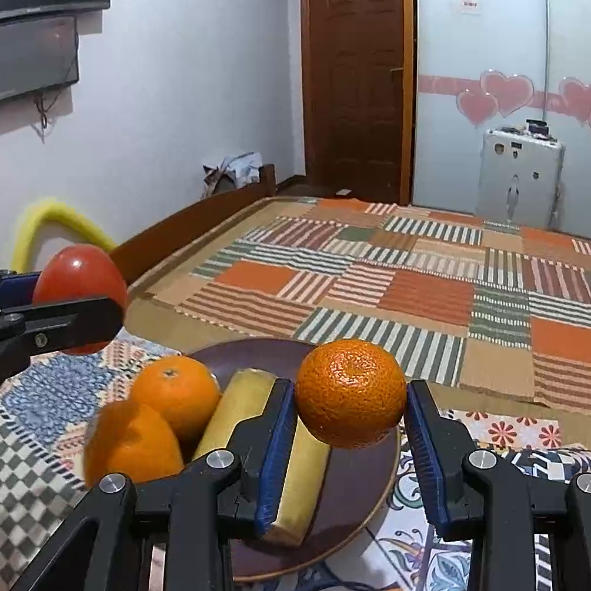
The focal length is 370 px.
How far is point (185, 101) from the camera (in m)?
1.52
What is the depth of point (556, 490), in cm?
6.7
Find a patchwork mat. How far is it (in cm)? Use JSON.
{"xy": [417, 283], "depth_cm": 79.3}
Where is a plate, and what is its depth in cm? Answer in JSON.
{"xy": [358, 496], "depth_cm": 18.0}
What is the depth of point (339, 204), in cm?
125.7
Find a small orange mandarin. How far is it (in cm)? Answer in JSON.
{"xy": [352, 393], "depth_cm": 10.4}
